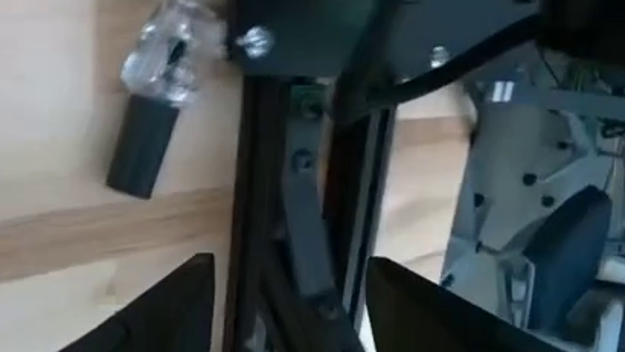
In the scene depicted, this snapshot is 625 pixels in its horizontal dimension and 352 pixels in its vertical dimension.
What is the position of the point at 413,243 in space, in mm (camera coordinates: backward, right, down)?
(-283, 55, 38)

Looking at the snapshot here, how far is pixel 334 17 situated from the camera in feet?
0.52

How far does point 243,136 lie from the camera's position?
0.18 meters

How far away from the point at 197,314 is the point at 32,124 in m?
0.08

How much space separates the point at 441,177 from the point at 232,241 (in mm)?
144

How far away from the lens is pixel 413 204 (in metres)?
0.27

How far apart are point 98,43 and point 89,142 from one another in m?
0.03

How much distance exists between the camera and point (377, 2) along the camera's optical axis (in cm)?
16.4

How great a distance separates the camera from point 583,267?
1530 millimetres

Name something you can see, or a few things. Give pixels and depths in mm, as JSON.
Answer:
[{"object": "dark cap", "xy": [150, 96], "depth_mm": 146}]

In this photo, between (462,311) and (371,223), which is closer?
(462,311)

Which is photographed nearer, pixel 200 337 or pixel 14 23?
pixel 200 337

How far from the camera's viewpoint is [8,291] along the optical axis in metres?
0.13

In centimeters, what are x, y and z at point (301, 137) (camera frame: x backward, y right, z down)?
(-16.7, -0.4, -1.3)

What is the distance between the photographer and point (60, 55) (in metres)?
0.13

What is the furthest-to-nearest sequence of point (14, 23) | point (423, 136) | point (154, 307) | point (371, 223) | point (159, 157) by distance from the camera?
point (423, 136) → point (371, 223) → point (159, 157) → point (14, 23) → point (154, 307)

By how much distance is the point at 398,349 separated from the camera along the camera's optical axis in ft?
0.29

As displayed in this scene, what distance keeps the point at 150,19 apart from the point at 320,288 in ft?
0.35
